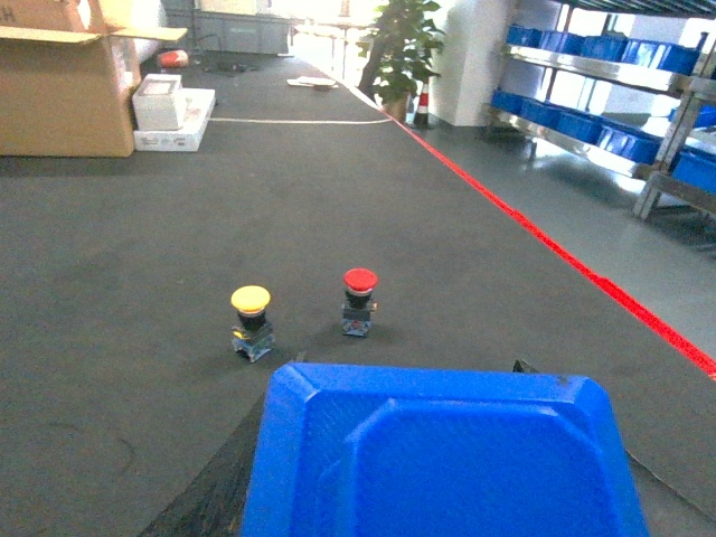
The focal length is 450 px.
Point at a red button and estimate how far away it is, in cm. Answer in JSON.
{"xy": [361, 280], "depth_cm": 51.3}
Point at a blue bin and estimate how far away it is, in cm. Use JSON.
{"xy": [386, 452], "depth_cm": 6.0}
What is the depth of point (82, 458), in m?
0.381
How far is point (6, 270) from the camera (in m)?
0.613
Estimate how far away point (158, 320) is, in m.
0.544
